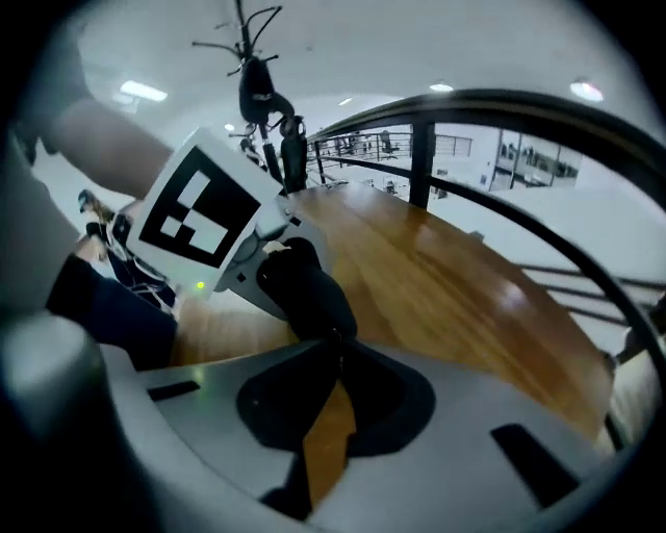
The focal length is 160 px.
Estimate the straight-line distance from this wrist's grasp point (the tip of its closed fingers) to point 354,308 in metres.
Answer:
0.099

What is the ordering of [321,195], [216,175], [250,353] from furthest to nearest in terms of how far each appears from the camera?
1. [321,195]
2. [250,353]
3. [216,175]

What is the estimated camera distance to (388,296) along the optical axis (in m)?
0.205

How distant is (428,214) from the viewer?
1.154 ft

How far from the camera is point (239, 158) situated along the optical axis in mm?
68

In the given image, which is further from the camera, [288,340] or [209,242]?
[288,340]

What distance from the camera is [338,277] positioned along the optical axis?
0.247 m

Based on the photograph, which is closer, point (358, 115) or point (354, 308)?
point (354, 308)

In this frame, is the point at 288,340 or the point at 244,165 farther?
the point at 288,340

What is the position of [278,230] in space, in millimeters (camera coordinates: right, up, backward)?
(-43, 22, -109)

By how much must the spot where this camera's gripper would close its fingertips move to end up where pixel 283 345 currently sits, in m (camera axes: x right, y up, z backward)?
(-0.059, -0.050, -0.069)

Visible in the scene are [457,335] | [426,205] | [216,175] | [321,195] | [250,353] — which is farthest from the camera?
[321,195]

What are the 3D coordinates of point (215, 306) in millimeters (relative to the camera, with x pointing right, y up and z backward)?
(-218, -82, -237)

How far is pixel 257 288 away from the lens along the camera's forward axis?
0.480 feet

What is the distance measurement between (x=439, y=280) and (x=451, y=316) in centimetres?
6.0

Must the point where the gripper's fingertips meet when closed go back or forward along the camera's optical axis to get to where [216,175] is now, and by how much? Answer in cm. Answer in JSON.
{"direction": "back", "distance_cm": 4.3}

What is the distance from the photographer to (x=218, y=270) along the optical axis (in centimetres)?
8.8

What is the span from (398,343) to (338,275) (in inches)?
5.21

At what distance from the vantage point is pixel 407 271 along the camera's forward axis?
0.761ft

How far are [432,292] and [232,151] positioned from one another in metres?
0.249

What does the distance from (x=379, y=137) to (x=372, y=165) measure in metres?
4.506

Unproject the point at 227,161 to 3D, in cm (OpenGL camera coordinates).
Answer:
(-5.7, 5.2, -6.4)

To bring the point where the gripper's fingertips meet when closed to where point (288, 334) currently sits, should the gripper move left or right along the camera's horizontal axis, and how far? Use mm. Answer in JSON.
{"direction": "left", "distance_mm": 55}

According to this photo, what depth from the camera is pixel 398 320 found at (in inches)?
6.97

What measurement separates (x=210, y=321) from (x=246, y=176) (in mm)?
261

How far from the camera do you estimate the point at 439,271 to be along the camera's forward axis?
8.63 inches

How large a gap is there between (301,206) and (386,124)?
1.416ft
